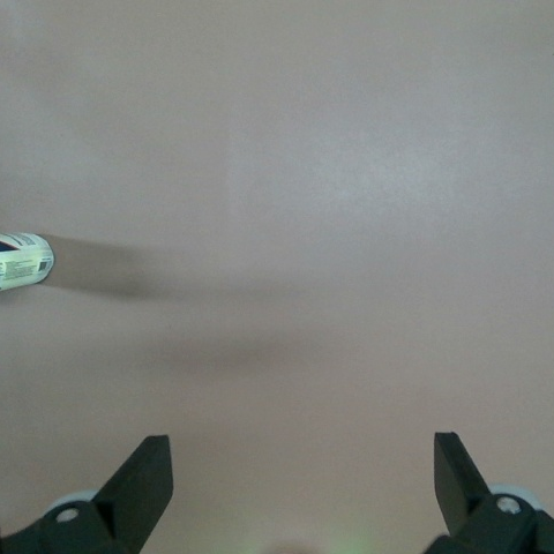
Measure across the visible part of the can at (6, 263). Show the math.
Physical span ≈ 7.0 cm
Endpoints: (5, 233), (8, 287)
Span in pixels = √((8 - 5)² + (287 - 233)²) = 54 px
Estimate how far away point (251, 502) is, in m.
0.717
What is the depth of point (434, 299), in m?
0.685
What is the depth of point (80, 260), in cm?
65.2
